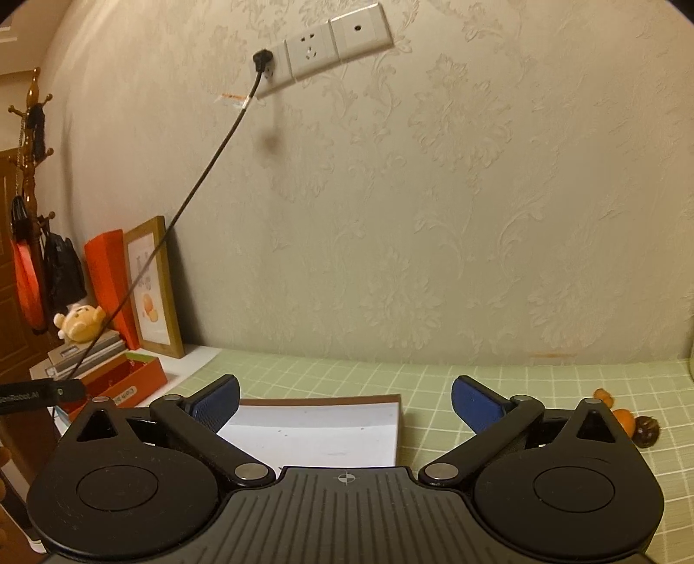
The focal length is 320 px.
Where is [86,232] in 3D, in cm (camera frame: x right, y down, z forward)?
(-106.5, -26.5, 100.6)

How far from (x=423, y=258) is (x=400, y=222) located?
6.0cm

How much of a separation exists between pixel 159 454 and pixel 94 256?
1047mm

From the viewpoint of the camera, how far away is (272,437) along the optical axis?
0.372m

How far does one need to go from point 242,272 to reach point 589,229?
1.942 feet

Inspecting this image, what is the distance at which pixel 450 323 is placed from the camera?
1.505 feet

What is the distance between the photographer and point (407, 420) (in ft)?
1.194

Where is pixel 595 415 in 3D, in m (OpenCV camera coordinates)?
(0.071, 0.034, 0.067)

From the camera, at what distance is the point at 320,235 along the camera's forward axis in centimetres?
51.3

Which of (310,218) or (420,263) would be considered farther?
(310,218)

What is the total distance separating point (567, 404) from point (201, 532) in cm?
39.8

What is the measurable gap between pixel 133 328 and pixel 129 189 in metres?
0.402

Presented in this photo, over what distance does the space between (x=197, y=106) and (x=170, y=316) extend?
47.3 cm

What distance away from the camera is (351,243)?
1.612 ft

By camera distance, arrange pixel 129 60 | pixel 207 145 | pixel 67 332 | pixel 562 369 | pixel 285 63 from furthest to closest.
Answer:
1. pixel 67 332
2. pixel 129 60
3. pixel 207 145
4. pixel 285 63
5. pixel 562 369

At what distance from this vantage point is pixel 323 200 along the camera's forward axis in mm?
489

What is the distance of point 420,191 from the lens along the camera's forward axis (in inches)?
16.43

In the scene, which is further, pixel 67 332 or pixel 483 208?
pixel 67 332

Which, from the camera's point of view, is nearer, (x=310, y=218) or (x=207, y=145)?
(x=310, y=218)

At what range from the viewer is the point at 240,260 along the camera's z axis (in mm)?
610

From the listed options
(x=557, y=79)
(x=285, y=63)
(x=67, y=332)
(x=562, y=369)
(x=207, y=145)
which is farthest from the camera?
(x=67, y=332)

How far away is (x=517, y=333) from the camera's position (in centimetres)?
41.4

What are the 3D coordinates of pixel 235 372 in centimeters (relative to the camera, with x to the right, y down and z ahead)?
(-19.8, 13.5, 55.8)
